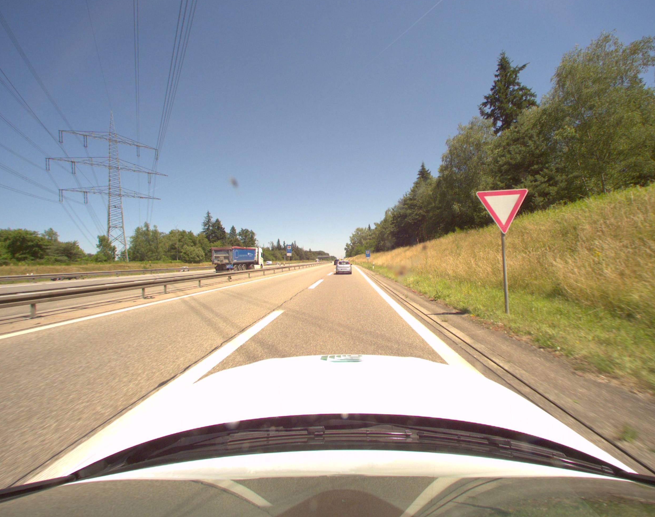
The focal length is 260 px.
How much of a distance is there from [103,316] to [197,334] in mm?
4611

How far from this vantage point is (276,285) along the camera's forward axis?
16.1 metres

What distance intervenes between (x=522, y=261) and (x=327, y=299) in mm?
7175

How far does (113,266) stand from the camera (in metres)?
74.1

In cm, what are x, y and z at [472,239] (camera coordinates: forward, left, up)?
(1802, -1047, 135)

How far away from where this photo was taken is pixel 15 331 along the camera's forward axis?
6.45m

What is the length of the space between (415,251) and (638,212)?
1980 centimetres

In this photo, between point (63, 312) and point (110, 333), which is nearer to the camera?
point (110, 333)

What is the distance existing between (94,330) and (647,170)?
1269 inches

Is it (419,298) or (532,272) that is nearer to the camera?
(532,272)

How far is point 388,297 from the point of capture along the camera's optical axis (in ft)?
33.1

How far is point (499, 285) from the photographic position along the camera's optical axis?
874 cm

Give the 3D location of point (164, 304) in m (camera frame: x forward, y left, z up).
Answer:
(9.99, 6.13, -1.73)

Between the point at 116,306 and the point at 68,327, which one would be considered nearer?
the point at 68,327

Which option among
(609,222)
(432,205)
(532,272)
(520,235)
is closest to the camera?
(532,272)

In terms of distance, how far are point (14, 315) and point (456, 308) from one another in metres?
14.0

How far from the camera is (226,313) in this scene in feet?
26.1

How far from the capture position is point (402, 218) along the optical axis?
204 ft

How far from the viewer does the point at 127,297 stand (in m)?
12.8

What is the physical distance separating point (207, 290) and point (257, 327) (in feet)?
34.8

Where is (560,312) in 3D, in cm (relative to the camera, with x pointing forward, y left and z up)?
(541, -511, -118)

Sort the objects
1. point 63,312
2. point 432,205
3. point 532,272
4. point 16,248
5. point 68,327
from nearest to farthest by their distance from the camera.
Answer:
point 68,327 → point 532,272 → point 63,312 → point 432,205 → point 16,248

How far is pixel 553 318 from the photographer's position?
16.9 feet
